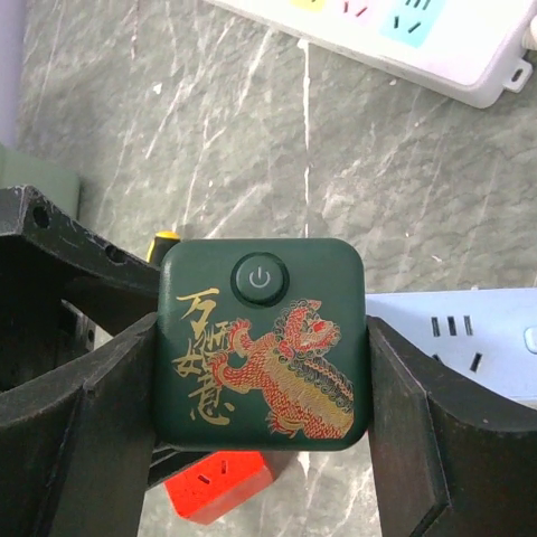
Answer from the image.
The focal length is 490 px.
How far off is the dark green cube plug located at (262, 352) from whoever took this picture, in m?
Looks like 0.126m.
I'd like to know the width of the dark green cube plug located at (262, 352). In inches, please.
I'd say 2.2in.
